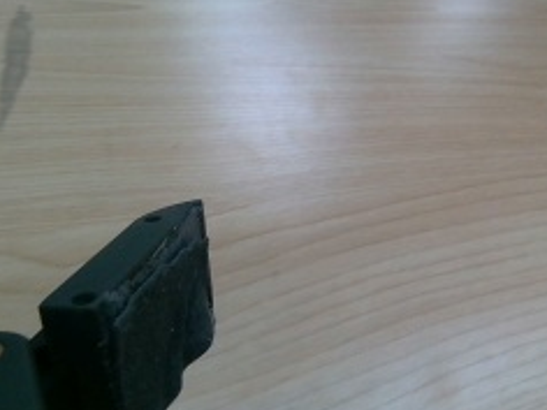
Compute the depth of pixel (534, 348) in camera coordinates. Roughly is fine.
14cm

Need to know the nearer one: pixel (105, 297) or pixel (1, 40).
pixel (105, 297)

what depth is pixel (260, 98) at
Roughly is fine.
22cm

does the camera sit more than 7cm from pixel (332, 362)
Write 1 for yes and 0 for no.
1

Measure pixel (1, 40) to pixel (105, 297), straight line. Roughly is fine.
21cm

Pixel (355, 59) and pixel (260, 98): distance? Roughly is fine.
6cm

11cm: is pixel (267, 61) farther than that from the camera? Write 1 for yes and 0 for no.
1

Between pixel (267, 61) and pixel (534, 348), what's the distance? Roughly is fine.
17cm

